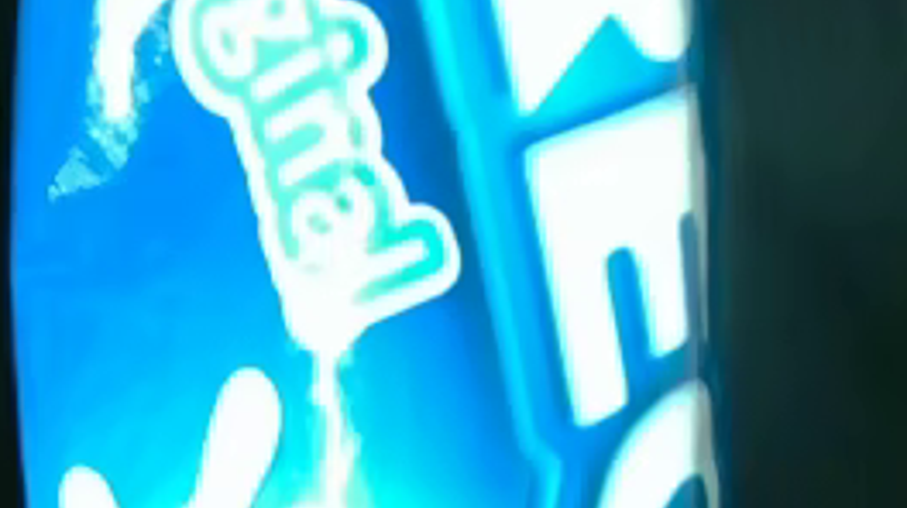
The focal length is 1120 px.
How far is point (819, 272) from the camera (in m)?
0.21
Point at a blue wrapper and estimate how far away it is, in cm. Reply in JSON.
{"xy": [359, 173], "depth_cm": 5.9}
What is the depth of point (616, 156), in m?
0.06
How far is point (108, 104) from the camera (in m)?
0.06
